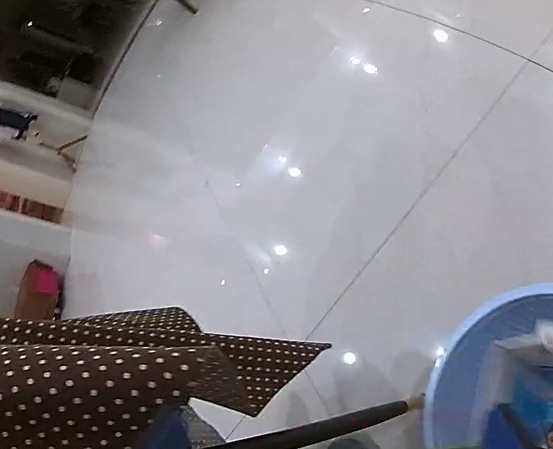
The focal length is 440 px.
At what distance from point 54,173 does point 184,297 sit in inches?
133.44

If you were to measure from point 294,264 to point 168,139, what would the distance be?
50.21 inches

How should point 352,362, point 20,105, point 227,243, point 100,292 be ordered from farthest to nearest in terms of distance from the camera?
point 20,105
point 100,292
point 227,243
point 352,362

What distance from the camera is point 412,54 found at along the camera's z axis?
0.980 m

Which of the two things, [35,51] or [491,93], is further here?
[35,51]

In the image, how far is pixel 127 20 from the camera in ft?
14.500

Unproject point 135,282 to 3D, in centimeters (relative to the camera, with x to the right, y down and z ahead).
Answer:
(-63.7, 24.0, 189.1)

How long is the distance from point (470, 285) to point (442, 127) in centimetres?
34.3

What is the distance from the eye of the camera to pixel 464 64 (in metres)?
0.846

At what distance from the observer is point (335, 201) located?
1026mm

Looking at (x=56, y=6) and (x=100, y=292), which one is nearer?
(x=100, y=292)

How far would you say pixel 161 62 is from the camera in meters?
2.777

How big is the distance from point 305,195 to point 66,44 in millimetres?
4701

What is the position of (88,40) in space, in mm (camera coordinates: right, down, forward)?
(-2264, -2246, 4574)

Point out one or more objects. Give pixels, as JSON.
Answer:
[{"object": "dark chair leg", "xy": [304, 431]}]

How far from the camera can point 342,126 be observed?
1094 mm

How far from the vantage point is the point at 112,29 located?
4601mm

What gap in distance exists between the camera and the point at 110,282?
2.192 meters
